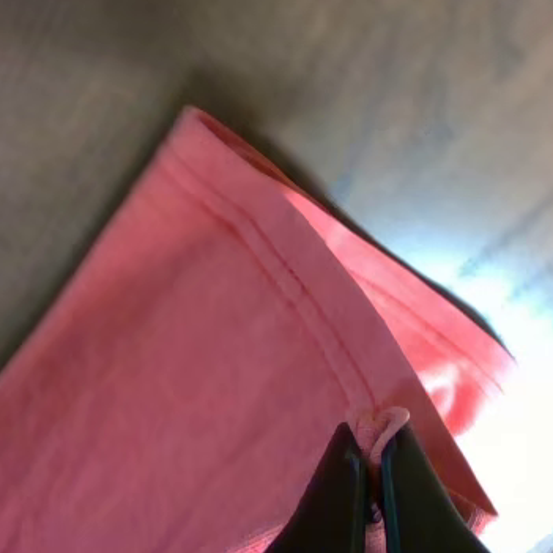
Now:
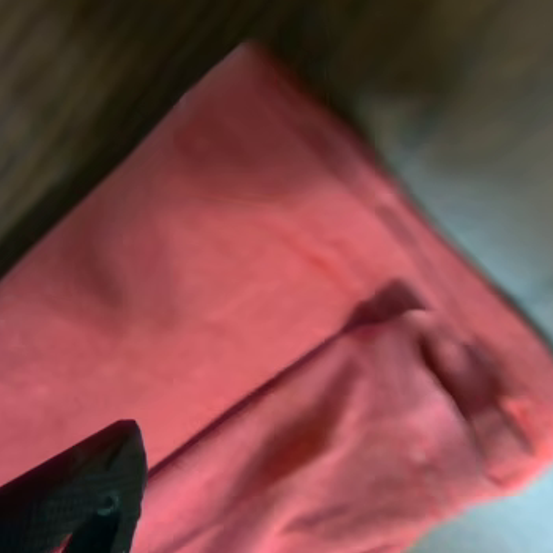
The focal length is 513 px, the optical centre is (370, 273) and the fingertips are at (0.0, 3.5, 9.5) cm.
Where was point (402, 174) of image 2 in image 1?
[342, 206]
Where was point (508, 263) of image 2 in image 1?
[432, 257]
